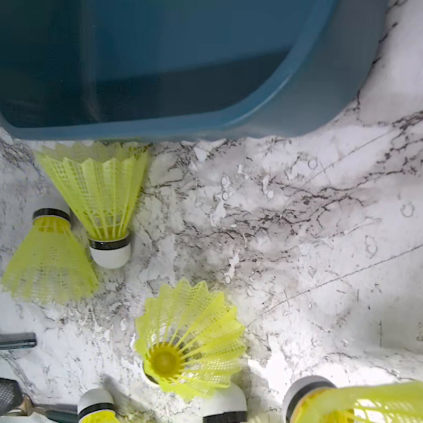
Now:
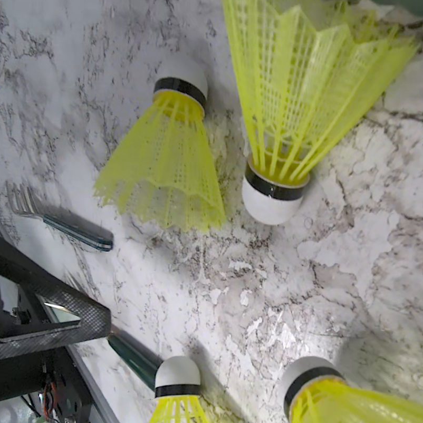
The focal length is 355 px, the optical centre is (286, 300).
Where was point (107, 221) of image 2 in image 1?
[28, 325]
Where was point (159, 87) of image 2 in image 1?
[34, 216]
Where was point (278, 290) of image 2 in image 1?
[137, 308]
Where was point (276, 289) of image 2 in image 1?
[136, 308]
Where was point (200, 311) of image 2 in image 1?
[102, 352]
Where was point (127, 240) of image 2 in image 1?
[45, 331]
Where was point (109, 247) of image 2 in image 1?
[34, 343]
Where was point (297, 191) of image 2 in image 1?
[124, 241]
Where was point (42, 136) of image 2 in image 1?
out of view
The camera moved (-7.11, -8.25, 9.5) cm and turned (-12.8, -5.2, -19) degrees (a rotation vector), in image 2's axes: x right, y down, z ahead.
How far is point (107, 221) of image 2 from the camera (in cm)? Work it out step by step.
Same point in image 1: (28, 325)
Lens distortion: small, but non-square pixels can throw off triangulation
Depth ~ 28.9 cm
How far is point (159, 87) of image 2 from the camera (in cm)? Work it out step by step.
Same point in image 1: (34, 216)
Lens distortion: small, but non-square pixels can throw off triangulation
Depth ~ 17.9 cm
